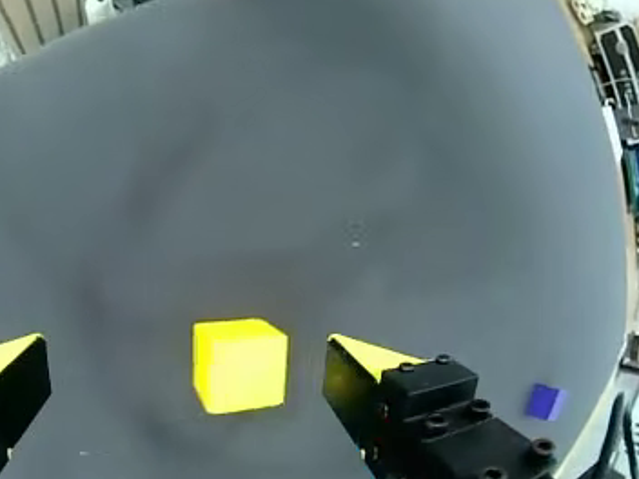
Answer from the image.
Operator: Could you figure out which of pixel (483,249) and pixel (240,118) is farther away?
1: pixel (240,118)
2: pixel (483,249)
Robot: 2
Operator: What's the camera depth reading for pixel (260,445)?
1: 0.08 m
2: 0.17 m
Robot: 2
Operator: From the camera, how far is pixel (180,185)?
1: 0.15 m
2: 0.08 m
3: 0.56 m
4: 0.29 m
Robot: 1
Operator: what depth is pixel (320,106) at
1: 0.06 m
2: 0.11 m
3: 0.18 m
4: 0.31 m
Robot: 3
Operator: Give me the direct distance from pixel (260,445) to pixel (102,447).
1: 0.08 m
2: 0.04 m
3: 0.14 m
Robot: 1
